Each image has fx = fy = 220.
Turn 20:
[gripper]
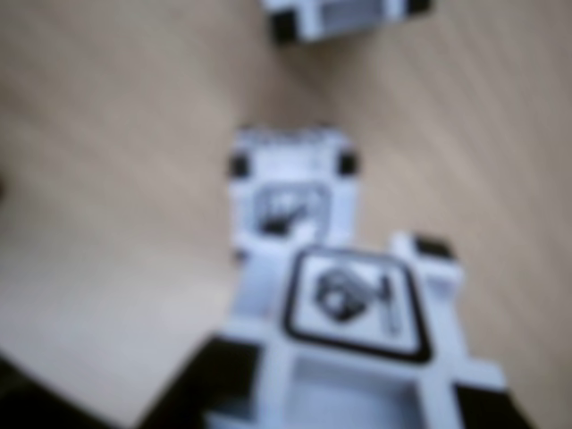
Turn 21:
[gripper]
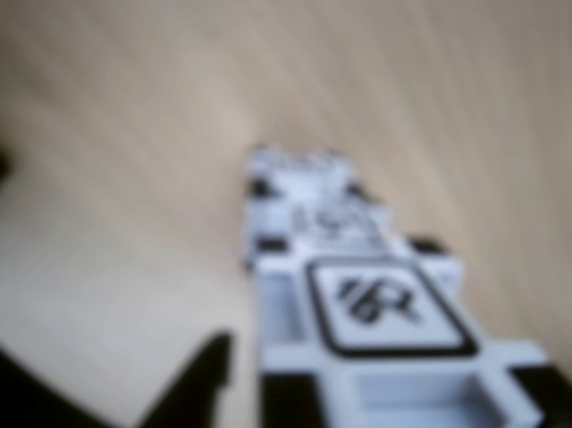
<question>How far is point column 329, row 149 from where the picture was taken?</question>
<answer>15cm</answer>
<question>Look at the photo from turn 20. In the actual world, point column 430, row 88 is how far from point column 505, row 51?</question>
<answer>5cm</answer>
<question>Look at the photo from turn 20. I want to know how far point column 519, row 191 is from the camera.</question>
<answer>16cm</answer>
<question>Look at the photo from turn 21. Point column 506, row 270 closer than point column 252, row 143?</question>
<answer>no</answer>
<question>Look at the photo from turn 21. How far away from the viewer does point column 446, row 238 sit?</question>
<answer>18cm</answer>
